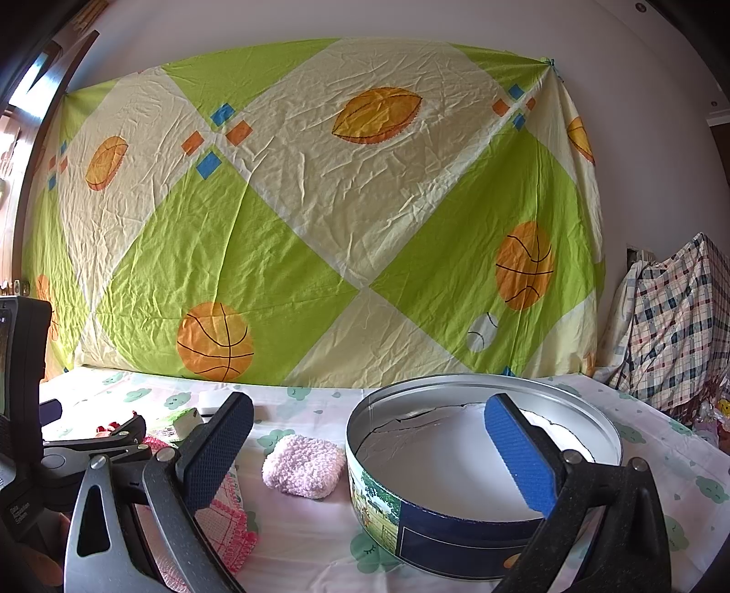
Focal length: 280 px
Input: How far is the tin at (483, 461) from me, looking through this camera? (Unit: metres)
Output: About 0.253m from the camera.
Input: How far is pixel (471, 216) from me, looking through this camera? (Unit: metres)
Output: About 0.433m from the camera.
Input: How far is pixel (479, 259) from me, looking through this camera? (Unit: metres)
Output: About 0.451m from the camera.
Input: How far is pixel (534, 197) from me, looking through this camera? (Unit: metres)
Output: About 0.428m from the camera.
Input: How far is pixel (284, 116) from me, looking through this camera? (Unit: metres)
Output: About 0.358m from the camera.
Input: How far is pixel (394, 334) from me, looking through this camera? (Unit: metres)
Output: About 0.465m from the camera.
